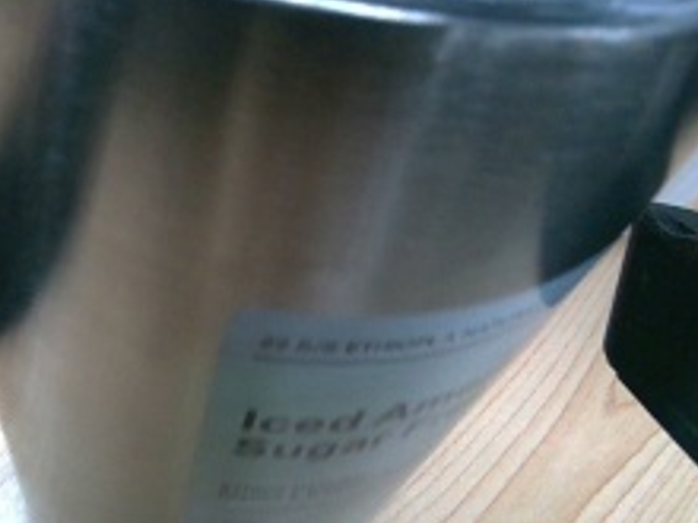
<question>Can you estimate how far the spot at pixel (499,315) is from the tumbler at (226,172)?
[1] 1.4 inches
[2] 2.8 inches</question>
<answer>1</answer>
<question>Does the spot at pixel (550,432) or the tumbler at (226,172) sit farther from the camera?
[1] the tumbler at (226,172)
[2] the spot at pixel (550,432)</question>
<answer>2</answer>
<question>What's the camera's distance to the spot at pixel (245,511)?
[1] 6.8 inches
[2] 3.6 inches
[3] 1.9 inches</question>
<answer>2</answer>
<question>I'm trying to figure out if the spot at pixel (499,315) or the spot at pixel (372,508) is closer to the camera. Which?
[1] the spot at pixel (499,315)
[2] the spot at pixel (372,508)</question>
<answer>1</answer>
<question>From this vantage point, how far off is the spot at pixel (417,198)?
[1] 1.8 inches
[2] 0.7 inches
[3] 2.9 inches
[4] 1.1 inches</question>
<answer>1</answer>
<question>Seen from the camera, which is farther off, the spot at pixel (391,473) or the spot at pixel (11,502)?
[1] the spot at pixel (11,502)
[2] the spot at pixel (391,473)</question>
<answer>1</answer>
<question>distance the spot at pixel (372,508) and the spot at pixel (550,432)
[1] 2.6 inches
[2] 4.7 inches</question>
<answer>2</answer>
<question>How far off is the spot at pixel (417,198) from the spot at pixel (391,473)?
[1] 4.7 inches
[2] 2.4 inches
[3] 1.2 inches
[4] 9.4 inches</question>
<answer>2</answer>
